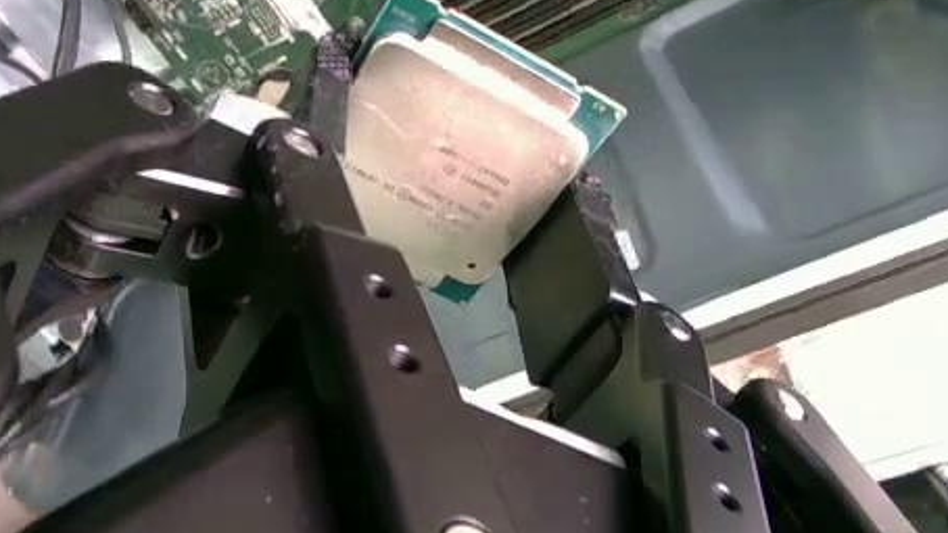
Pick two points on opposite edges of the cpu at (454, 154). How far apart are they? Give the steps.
Real size ~ 4.1 cm
Endpoints: (350, 92), (545, 209)
Size in the image = sqrt((545 - 350)**2 + (209 - 92)**2) = 227 px
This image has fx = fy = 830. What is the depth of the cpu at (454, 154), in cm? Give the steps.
Depth = focal length * real size / size in the image = 830 * 4.1 / 227 = 15.0 cm
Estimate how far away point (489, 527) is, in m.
0.066
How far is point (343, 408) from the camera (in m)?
0.074
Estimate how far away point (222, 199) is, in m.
0.107
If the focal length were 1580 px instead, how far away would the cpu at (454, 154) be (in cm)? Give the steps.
Depth = focal length * real size / size in the image = 1580 * 4.1 / 227 = 28.5 cm
